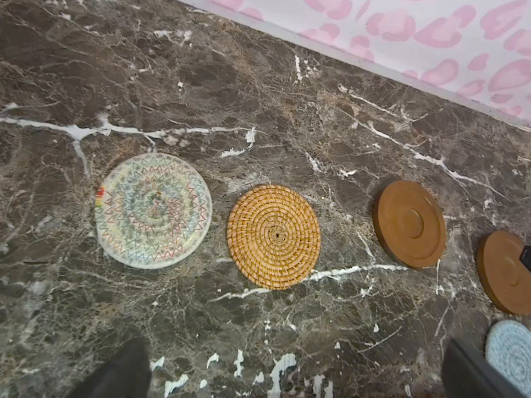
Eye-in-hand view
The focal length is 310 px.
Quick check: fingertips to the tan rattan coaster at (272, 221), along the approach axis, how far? Estimated 22.3 centimetres.
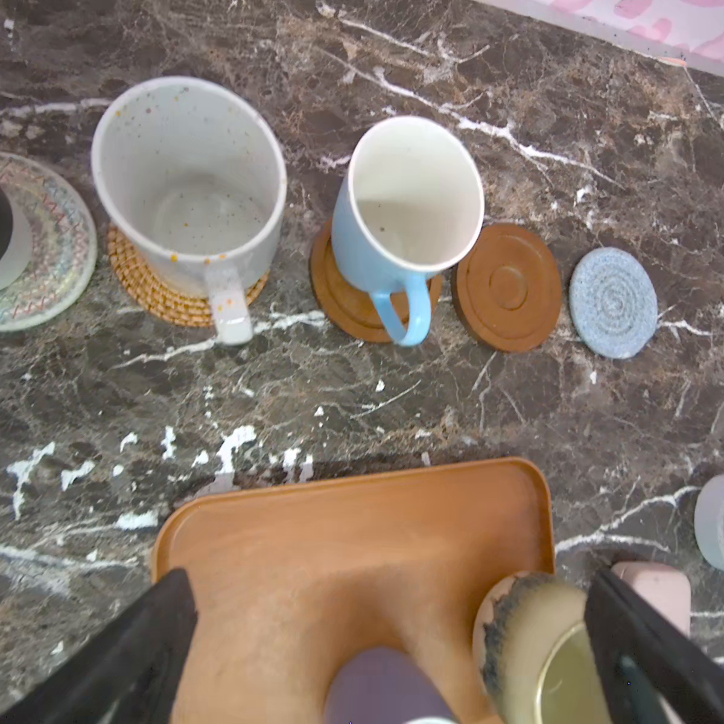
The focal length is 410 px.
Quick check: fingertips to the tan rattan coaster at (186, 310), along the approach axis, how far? Estimated 21.1 centimetres.
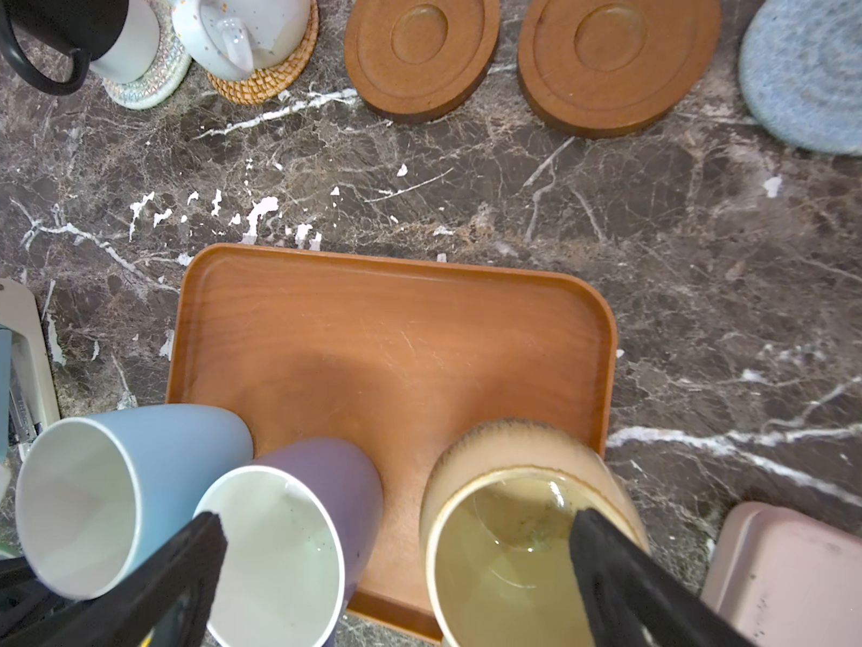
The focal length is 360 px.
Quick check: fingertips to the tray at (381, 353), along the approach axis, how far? Estimated 15.6 centimetres.
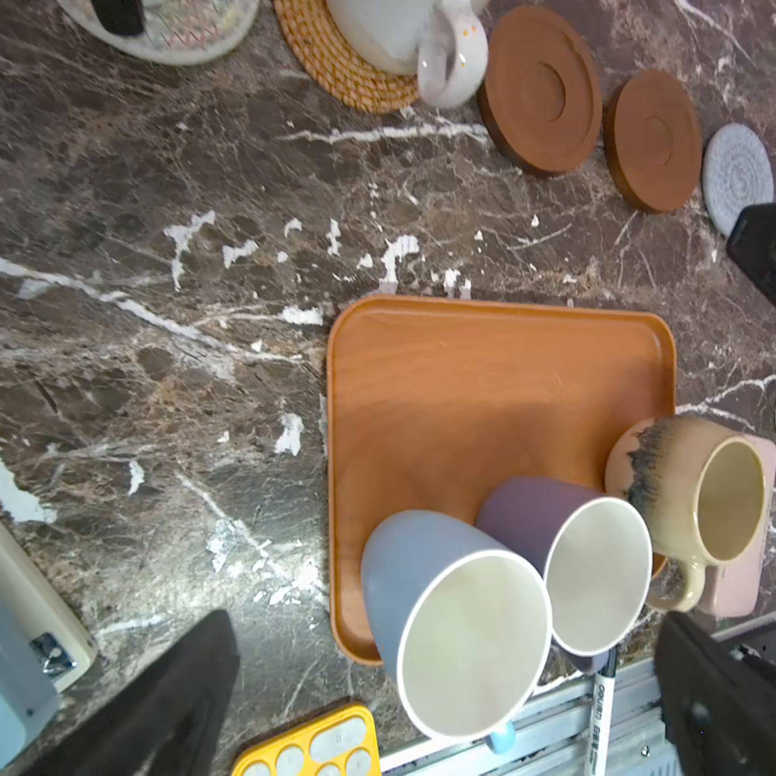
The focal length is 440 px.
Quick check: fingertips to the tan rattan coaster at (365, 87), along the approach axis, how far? Estimated 25.9 centimetres.
